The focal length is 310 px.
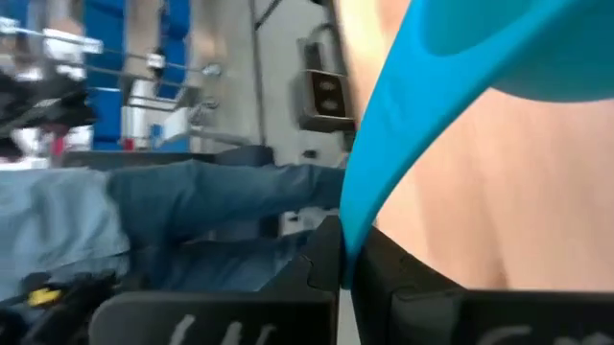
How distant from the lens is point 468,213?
19.6 cm

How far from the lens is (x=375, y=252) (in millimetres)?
75

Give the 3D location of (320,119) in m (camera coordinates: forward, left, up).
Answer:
(0.261, -0.010, 0.047)

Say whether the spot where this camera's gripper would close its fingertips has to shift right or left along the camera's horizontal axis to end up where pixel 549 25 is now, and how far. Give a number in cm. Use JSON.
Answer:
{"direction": "right", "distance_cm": 2.3}

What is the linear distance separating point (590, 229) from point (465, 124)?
0.085m

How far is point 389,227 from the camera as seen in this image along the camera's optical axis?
0.249 m

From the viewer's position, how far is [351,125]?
279 mm

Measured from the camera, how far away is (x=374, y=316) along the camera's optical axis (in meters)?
0.069

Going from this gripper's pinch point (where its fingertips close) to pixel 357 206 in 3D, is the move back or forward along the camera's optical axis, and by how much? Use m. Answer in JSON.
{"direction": "back", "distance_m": 0.028}

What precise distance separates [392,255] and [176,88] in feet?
10.721

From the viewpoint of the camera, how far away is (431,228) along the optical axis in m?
0.218

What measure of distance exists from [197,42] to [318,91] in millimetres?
3139

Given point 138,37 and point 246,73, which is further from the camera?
point 138,37

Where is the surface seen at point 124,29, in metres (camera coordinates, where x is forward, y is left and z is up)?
(2.606, 1.559, 1.233)

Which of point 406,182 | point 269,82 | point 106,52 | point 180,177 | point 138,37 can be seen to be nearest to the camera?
point 406,182

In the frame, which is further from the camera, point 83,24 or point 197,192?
point 83,24

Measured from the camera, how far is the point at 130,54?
2.684 metres

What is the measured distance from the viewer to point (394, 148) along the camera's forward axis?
67 millimetres

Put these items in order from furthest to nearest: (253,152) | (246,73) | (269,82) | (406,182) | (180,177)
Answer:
1. (246,73)
2. (269,82)
3. (253,152)
4. (180,177)
5. (406,182)

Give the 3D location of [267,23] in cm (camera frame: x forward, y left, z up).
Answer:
(203.9, 27.2, 99.8)

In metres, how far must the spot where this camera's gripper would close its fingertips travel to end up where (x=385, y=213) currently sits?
0.154

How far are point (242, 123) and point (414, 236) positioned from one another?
2240mm

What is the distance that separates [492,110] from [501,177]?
1.60 inches

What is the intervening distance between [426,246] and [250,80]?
220.8 cm

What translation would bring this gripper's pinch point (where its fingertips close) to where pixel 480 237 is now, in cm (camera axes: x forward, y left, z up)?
(8.1, -9.5, -2.0)

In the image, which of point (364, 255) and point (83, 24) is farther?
point (83, 24)

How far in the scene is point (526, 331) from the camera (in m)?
0.036
